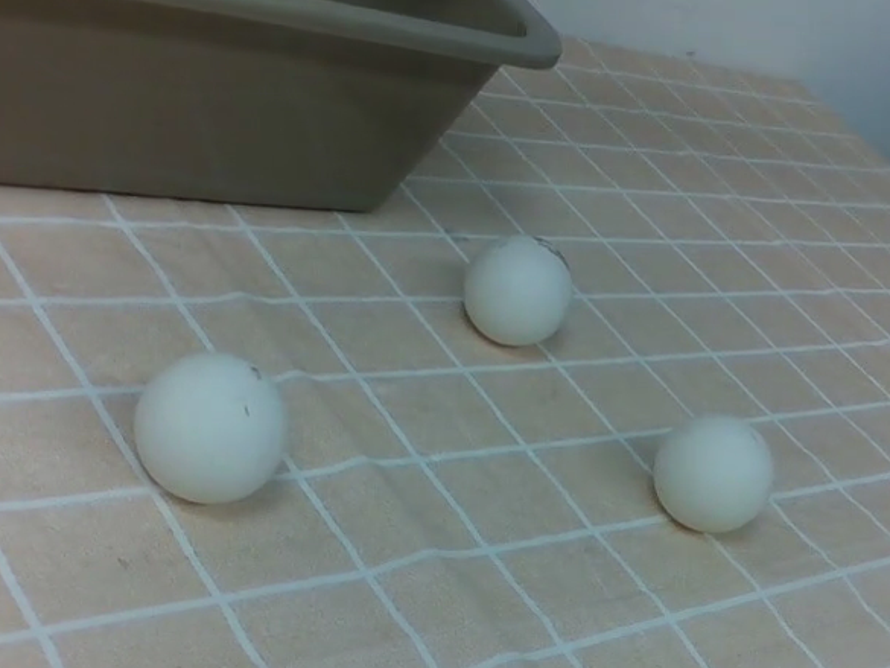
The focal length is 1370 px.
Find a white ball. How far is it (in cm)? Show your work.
Position in the image: (207, 426)
Edges: (133, 428), (286, 428)
Span in pixels = 286 - 133 = 153 px
True span: about 3.8 cm
Depth = focal length * true span / span in pixels = 1370 * 3.8 / 153 = 34.0 cm
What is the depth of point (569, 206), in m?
0.618
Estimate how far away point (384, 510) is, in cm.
39.2
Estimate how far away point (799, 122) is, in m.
0.886
